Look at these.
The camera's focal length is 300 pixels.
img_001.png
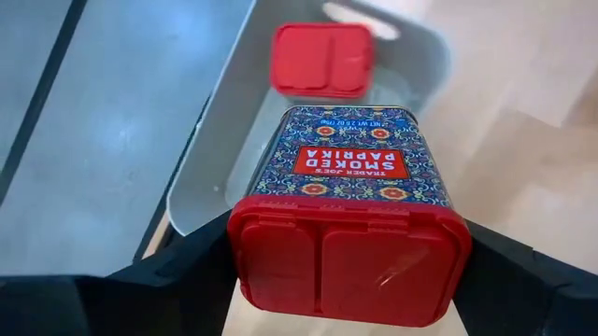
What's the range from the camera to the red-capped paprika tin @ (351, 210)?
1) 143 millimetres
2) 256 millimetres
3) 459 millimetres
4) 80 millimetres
4) 80 millimetres
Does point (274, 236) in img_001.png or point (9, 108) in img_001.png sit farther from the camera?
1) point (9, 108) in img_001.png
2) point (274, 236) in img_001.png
1) point (9, 108) in img_001.png
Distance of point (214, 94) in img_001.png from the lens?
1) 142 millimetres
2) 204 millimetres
2) 204 millimetres
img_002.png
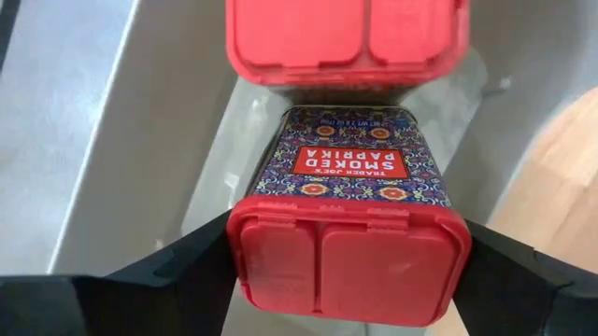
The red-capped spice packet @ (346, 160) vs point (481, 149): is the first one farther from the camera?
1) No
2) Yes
1) No
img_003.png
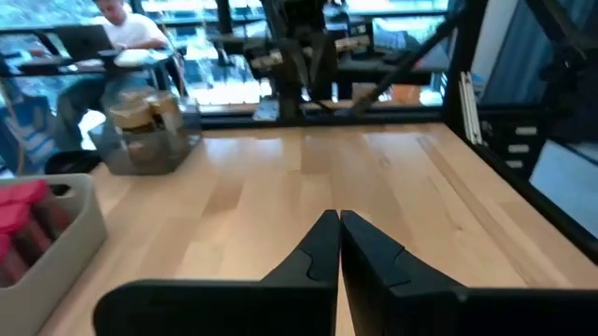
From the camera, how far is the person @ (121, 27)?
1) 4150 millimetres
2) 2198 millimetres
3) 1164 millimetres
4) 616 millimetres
2) 2198 millimetres
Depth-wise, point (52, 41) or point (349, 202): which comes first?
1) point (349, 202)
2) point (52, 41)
1) point (349, 202)
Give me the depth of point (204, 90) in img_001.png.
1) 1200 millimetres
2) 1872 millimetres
1) 1200 millimetres
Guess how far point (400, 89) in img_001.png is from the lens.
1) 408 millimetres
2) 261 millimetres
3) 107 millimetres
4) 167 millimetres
2) 261 millimetres
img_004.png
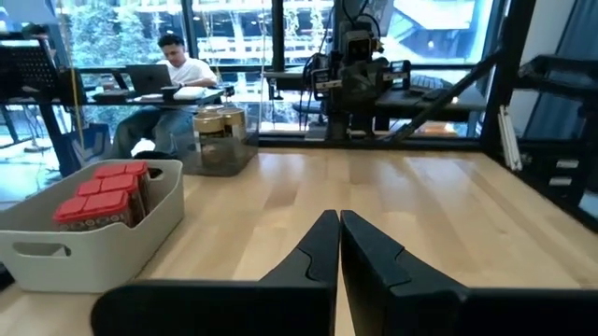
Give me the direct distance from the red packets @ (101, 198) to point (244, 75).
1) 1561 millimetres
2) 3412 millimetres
2) 3412 millimetres
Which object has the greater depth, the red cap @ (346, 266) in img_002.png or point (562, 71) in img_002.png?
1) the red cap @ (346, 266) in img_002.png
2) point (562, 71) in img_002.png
2) point (562, 71) in img_002.png
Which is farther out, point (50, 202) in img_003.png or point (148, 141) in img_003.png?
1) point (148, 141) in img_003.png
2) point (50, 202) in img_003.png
1) point (148, 141) in img_003.png
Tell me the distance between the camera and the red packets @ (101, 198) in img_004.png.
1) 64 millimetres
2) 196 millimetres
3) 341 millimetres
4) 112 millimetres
3) 341 millimetres
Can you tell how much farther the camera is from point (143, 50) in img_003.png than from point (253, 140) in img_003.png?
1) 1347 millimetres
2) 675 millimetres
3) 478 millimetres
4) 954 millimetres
1) 1347 millimetres
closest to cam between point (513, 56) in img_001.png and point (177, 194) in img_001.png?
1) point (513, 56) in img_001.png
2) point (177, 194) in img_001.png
2) point (177, 194) in img_001.png
